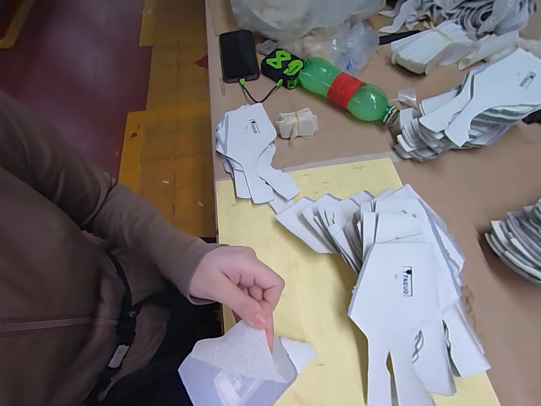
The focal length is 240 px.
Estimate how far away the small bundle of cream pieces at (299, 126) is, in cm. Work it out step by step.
Opposite edges: (275, 123), (317, 123)
Physical size ≈ 8.0 cm
Size in pixels = 317 − 275 = 42 px
Depth = focal length × physical size / size in pixels = 240 × 8.0 / 42 = 45.7 cm
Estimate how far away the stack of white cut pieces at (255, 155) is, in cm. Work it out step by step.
Opposite edges: (233, 110), (271, 201)
Physical size ≈ 17.9 cm
Size in pixels = √((271 − 233)² + (201 − 110)²) = 99 px
Depth = focal length × physical size / size in pixels = 240 × 17.9 / 99 = 43.4 cm
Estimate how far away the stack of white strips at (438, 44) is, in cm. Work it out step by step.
Opposite edges: (393, 64), (468, 35)
Physical size ≈ 17.1 cm
Size in pixels = √((468 − 393)² + (64 − 35)²) = 80 px
Depth = focal length × physical size / size in pixels = 240 × 17.1 / 80 = 51.3 cm
